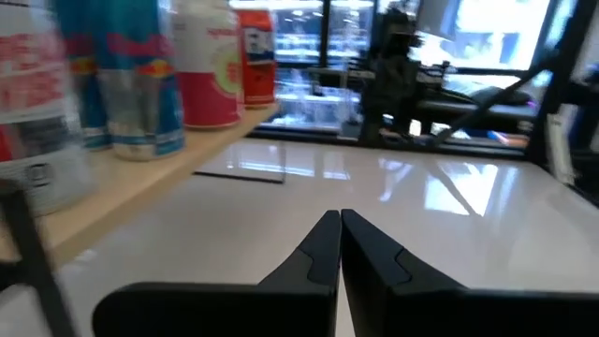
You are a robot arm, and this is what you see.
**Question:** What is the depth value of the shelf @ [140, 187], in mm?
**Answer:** ~186 millimetres

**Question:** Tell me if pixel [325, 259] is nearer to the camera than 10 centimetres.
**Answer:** yes

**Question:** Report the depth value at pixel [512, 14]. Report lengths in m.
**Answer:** ~1.412 metres

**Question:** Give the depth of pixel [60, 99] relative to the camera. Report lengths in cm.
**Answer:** ~14.2 centimetres

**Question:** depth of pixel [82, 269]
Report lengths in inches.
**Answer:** ~12.9 inches

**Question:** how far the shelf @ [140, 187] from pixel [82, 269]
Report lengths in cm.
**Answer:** ~22.1 centimetres

